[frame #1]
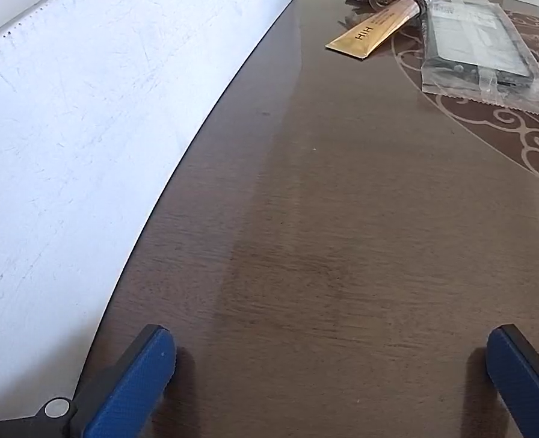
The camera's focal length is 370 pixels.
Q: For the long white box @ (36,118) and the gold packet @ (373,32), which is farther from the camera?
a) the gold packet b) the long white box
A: a) the gold packet
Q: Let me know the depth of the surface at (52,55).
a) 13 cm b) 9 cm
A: b) 9 cm
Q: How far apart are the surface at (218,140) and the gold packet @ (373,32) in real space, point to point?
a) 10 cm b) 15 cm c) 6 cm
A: b) 15 cm
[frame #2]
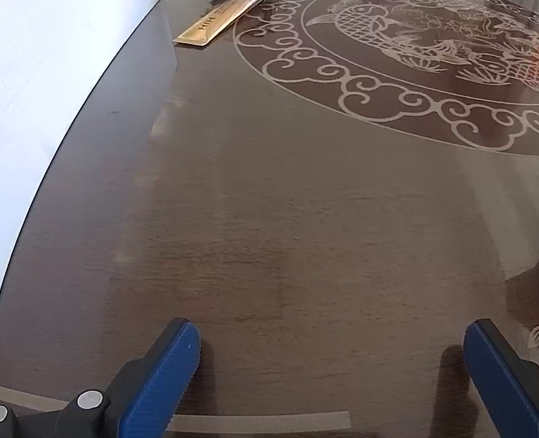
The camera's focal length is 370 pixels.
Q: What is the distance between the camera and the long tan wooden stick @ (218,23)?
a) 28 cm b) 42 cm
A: a) 28 cm
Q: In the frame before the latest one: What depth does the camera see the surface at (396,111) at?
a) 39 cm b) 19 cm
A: b) 19 cm
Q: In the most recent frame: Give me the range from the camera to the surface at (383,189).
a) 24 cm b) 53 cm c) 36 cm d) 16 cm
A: d) 16 cm
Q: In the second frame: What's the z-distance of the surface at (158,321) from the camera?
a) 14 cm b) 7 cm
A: a) 14 cm
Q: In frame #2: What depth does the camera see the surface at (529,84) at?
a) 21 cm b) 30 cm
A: a) 21 cm
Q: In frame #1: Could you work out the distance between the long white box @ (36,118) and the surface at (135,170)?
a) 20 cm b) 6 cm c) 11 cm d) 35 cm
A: b) 6 cm
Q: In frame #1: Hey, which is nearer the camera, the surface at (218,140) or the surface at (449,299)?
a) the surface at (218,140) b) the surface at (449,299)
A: b) the surface at (449,299)
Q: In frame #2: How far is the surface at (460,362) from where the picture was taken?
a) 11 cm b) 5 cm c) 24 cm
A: a) 11 cm
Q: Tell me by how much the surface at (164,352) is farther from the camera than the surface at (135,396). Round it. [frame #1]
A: 2 cm.
